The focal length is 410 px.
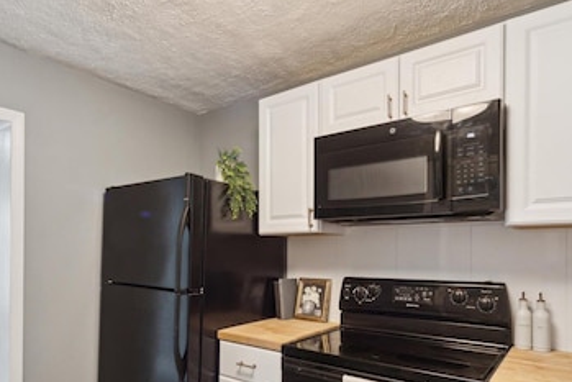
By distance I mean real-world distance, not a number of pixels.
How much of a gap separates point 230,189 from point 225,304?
0.60 metres

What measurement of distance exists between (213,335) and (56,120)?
4.87 feet

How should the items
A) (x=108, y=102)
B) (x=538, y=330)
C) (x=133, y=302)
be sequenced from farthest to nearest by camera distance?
1. (x=108, y=102)
2. (x=133, y=302)
3. (x=538, y=330)

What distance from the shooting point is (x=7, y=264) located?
1934 mm

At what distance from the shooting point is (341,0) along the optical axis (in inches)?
73.3

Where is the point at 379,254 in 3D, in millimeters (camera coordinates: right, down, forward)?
(488, 360, 2267)

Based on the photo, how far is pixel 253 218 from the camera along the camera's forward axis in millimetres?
2324

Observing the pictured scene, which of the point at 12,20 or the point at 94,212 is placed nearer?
the point at 12,20

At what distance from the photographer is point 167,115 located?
294 centimetres

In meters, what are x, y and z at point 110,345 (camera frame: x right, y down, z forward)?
(-1.03, 0.90, 2.20)

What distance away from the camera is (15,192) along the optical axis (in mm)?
1985

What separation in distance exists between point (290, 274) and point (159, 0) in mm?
1627

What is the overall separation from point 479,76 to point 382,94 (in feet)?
1.25

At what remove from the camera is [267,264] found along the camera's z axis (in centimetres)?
240

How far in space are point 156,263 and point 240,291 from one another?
1.56 ft

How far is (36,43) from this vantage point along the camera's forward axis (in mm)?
2066

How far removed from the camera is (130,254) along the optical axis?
2.17 m

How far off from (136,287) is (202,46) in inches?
51.6

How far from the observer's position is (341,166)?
2.04 m

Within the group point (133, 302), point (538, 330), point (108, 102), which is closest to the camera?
point (538, 330)

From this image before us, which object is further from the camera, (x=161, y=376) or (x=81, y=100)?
(x=81, y=100)

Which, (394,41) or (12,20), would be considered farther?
(394,41)

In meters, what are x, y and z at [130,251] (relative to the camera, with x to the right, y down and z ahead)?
(-0.88, 0.34, 2.18)
